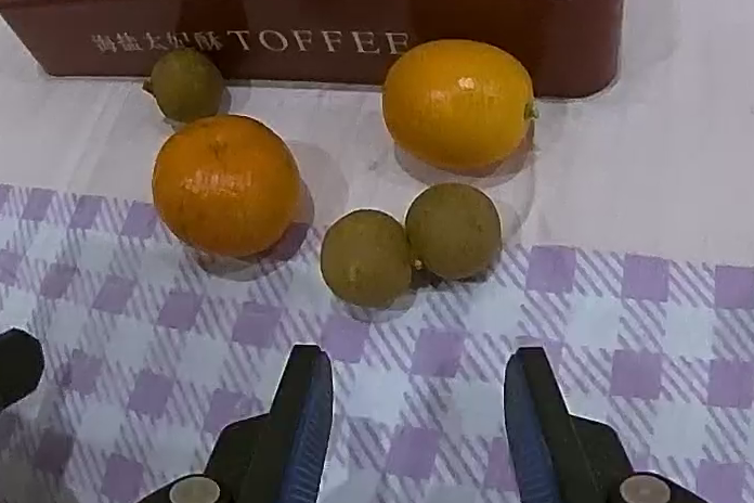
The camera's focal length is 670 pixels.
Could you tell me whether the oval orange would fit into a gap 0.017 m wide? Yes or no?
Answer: no
